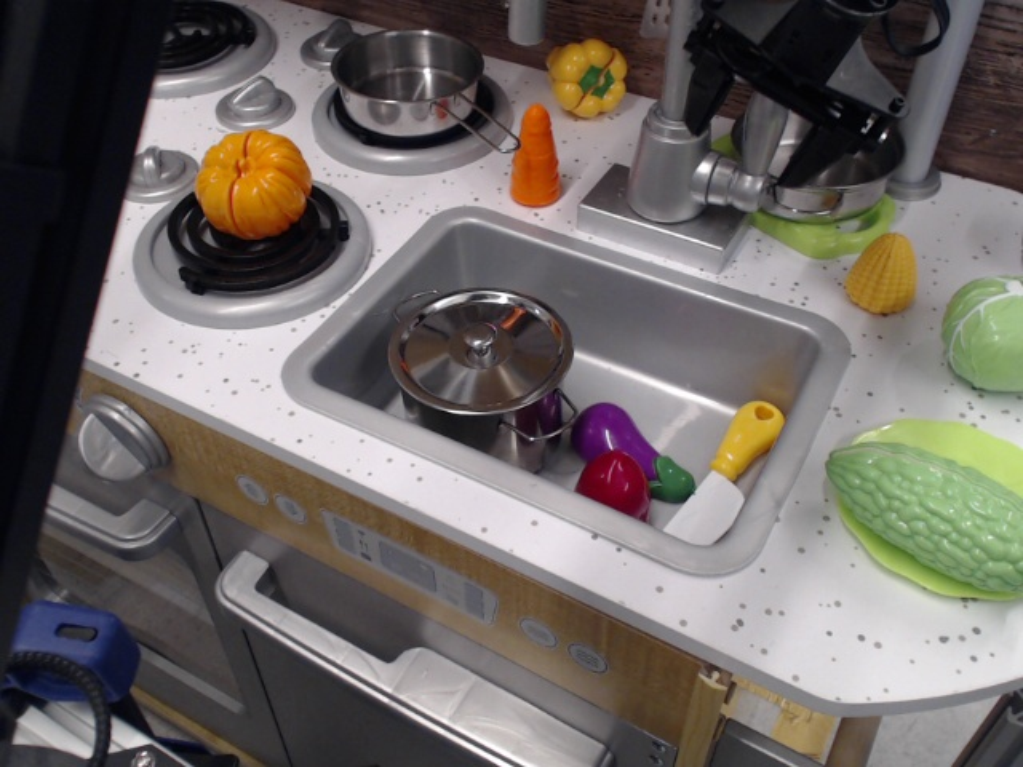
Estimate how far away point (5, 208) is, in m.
0.147
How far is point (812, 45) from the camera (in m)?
0.418
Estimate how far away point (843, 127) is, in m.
0.444
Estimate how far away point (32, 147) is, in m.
0.145
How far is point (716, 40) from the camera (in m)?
0.451
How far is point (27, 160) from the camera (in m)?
0.146
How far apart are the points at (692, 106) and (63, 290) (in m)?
0.380
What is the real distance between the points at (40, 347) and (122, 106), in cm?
4.3
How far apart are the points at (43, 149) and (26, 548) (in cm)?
7.8
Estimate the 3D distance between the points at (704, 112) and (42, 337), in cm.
38.4
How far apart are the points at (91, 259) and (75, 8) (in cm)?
4.1
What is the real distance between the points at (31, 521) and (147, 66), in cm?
8.7
